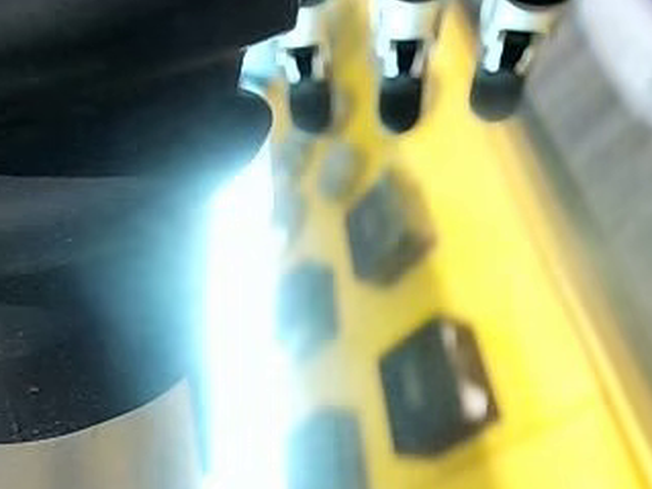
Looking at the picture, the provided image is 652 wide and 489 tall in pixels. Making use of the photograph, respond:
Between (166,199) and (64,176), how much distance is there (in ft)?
0.033

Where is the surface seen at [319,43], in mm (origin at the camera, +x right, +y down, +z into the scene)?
(-2, -56, 169)

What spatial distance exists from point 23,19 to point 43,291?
0.029 metres

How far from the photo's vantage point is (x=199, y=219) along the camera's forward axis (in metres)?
0.069

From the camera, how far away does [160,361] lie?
0.075m

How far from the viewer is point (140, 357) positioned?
73 mm

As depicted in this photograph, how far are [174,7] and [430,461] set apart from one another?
557mm

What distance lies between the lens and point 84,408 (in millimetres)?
73

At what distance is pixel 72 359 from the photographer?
6.8cm

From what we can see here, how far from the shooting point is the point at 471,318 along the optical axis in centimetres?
56.6

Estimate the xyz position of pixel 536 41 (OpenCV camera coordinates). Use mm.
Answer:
(49, -47, 141)

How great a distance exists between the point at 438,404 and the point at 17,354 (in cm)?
53.2

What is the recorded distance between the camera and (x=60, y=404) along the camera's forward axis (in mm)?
72

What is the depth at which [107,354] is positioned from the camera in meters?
0.070

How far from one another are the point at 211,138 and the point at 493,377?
1.667 feet

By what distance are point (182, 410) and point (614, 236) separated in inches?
25.81

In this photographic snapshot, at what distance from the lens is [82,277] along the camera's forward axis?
6.3 cm

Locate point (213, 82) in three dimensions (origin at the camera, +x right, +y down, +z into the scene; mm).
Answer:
(-12, -17, 63)
